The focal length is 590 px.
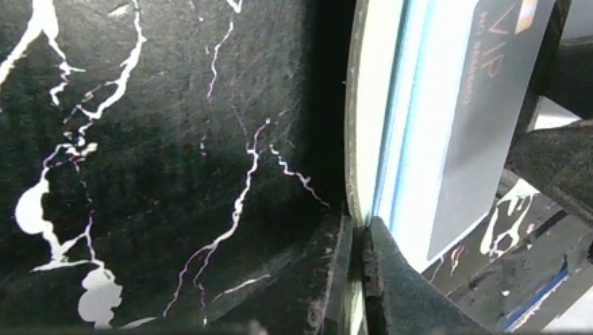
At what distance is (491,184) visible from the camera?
17.6cm

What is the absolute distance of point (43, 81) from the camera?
0.294ft

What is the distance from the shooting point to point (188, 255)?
128 mm

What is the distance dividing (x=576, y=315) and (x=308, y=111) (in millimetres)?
446

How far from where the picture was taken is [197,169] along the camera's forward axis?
0.386 feet

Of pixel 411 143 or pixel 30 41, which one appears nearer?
pixel 30 41

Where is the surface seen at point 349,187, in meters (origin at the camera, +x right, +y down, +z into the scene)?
(0.012, 0.004, 0.135)

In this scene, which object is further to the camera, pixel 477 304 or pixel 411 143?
pixel 477 304

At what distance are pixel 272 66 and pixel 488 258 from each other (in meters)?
0.18

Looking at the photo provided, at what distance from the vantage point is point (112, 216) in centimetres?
11.0

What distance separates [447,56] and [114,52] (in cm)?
7.0

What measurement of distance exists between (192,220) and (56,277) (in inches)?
1.07

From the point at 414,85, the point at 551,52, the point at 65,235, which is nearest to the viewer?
the point at 65,235

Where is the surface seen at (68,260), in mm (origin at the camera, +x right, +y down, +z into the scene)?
(-40, 16, 108)

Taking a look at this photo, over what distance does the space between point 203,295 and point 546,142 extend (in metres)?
0.09

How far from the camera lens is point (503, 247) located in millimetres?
267

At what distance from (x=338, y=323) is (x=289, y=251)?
2.58 inches

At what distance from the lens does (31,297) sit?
10.7 centimetres

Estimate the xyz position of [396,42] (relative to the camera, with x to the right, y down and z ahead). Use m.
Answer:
(0.021, -0.026, 0.120)

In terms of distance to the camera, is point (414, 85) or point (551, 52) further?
point (551, 52)

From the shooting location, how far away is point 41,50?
87 millimetres

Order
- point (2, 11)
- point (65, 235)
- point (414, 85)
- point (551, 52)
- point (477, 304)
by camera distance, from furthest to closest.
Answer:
point (477, 304)
point (551, 52)
point (414, 85)
point (65, 235)
point (2, 11)

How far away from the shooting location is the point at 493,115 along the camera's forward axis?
155 mm
